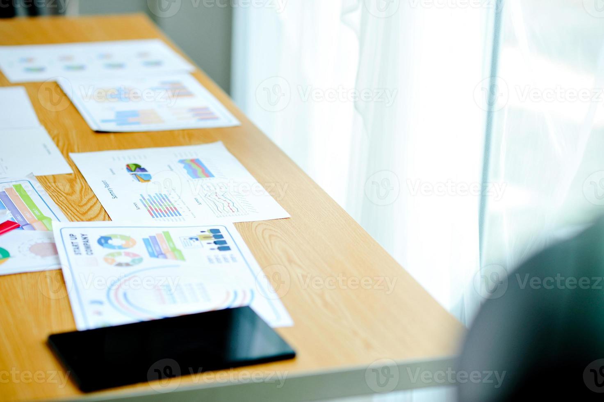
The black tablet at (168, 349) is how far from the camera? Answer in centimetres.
127.0 centimetres
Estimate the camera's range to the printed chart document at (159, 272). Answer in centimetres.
143.0 centimetres
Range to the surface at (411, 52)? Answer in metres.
2.044 metres
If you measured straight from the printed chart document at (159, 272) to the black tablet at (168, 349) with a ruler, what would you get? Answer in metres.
0.182 metres
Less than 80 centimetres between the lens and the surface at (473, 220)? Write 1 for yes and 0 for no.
0
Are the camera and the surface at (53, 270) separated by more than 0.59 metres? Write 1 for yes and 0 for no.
1
